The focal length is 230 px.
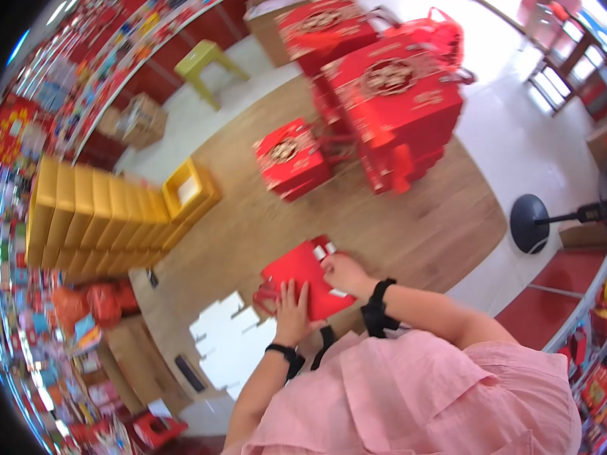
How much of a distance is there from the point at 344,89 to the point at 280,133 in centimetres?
28.9

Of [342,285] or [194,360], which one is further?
[194,360]

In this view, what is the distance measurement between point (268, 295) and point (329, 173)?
1.185 feet

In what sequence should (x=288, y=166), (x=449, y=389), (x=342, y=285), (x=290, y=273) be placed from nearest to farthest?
1. (x=449, y=389)
2. (x=342, y=285)
3. (x=288, y=166)
4. (x=290, y=273)

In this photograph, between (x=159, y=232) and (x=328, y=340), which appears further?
(x=159, y=232)

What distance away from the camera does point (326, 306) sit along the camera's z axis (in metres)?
0.540

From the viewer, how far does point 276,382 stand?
1.209 feet

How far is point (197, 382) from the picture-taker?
641mm

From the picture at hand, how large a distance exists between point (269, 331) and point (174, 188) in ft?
1.726

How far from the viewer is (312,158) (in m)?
0.483

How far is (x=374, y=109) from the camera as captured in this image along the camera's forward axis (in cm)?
23.1

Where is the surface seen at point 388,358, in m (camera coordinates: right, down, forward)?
(0.100, 0.159, 0.236)

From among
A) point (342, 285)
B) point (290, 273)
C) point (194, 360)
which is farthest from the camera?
point (194, 360)

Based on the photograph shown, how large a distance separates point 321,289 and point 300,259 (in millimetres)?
89

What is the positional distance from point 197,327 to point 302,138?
64.7cm

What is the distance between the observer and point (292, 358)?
448 mm

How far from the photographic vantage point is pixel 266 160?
516 millimetres

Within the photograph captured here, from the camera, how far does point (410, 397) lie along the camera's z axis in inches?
6.43

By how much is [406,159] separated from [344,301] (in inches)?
14.84

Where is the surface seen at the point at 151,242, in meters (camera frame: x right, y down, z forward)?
(-0.470, 0.044, 0.609)

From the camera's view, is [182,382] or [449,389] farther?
[182,382]

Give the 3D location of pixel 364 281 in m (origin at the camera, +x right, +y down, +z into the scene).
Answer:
(0.110, 0.098, 0.404)

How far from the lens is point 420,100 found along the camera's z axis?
0.691ft
